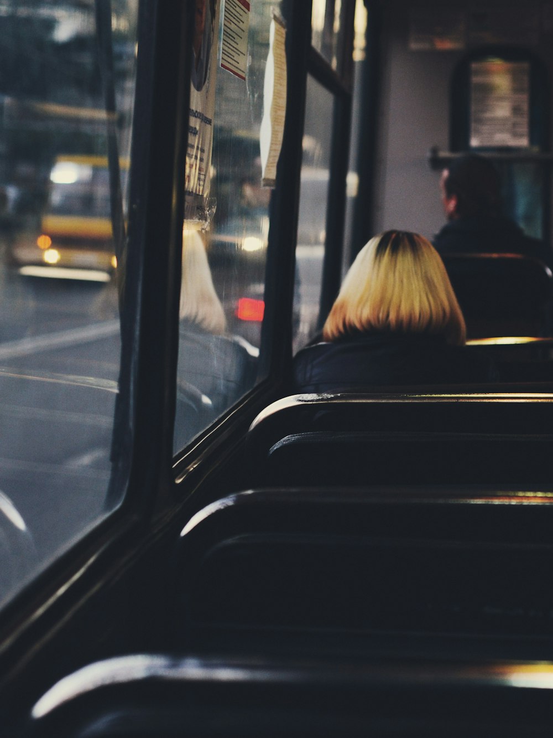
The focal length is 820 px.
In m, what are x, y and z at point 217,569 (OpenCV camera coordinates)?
(-0.08, 0.26, 1.05)

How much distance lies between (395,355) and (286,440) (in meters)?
0.55

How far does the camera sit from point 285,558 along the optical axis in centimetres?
106

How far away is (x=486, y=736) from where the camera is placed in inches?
21.4

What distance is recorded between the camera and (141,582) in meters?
1.07

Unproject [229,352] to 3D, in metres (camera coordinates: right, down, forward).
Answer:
(-0.11, -0.04, 1.84)

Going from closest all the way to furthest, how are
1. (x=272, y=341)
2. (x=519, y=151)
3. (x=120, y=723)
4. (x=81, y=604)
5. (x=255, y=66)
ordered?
(x=120, y=723), (x=81, y=604), (x=255, y=66), (x=272, y=341), (x=519, y=151)

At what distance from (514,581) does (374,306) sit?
3.15 feet

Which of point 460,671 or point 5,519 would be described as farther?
point 5,519

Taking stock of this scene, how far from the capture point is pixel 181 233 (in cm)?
120

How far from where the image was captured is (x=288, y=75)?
2207 millimetres

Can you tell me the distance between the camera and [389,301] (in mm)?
1921

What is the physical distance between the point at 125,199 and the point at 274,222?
1187 mm

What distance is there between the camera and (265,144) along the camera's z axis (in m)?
1.99

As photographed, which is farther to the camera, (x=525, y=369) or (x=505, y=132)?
(x=505, y=132)

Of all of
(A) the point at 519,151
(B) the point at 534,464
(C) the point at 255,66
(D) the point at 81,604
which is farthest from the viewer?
(A) the point at 519,151

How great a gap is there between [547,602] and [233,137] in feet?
3.58

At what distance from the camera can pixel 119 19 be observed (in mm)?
1094

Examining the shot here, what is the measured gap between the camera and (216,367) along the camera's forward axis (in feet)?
5.60

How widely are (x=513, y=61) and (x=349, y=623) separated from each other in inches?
139

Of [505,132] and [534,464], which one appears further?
[505,132]

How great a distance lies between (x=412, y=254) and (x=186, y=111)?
93cm

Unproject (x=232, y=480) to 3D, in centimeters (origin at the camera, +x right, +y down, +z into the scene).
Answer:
(-9, 22, 161)
